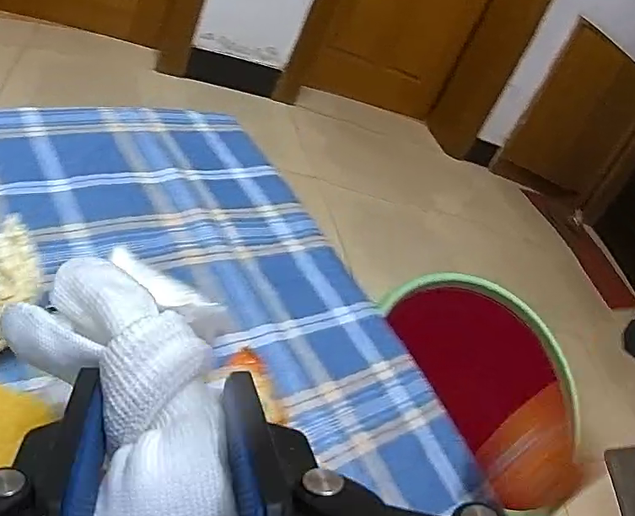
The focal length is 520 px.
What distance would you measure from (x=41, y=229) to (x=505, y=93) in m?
2.278

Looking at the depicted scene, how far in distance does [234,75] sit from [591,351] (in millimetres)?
1651

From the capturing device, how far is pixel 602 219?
2.685 metres

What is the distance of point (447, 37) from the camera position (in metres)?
2.198

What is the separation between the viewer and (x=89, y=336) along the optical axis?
4.56 inches

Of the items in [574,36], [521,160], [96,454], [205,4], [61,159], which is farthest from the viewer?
[521,160]

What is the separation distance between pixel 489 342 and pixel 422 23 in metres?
1.952

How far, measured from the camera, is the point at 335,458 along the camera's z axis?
26.8 cm

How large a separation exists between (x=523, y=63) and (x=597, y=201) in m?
0.994

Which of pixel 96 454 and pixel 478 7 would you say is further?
pixel 478 7

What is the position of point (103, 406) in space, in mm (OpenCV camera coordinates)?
(-44, 32, 100)

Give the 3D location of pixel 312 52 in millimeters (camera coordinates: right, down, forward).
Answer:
(11, -765, 1856)

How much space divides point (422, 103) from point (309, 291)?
89.08 inches

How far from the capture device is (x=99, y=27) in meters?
1.752

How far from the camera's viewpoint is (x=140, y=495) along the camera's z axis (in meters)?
0.091

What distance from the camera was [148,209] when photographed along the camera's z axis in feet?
1.120

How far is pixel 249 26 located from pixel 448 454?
1.707m

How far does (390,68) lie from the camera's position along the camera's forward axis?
2.232 m

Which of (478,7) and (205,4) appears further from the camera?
(478,7)

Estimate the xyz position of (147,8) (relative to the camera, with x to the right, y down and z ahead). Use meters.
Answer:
(-0.597, -0.956, 1.735)

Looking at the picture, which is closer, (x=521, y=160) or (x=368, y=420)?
(x=368, y=420)

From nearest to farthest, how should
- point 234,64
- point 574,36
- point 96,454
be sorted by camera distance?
point 96,454 → point 234,64 → point 574,36

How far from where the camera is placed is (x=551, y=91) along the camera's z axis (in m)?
2.181
